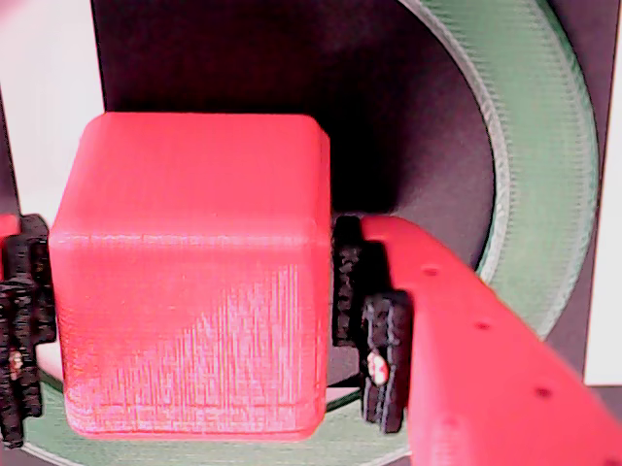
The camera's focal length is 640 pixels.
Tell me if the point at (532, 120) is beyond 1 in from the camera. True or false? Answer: true
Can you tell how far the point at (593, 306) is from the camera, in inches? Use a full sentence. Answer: The camera sees the point at (593, 306) at a depth of 2.5 in.
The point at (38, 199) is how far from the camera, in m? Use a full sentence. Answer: Along the camera's viewing axis, the point at (38, 199) is 0.058 m out.
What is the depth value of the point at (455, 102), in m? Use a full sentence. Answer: The point at (455, 102) has a depth from the camera of 0.054 m.
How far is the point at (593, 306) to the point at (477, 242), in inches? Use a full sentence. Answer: The point at (477, 242) lies at a distance from the point at (593, 306) of about 0.6 in.
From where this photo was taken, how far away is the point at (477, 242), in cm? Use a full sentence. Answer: Looking through the camera, the point at (477, 242) is about 6.0 cm away.
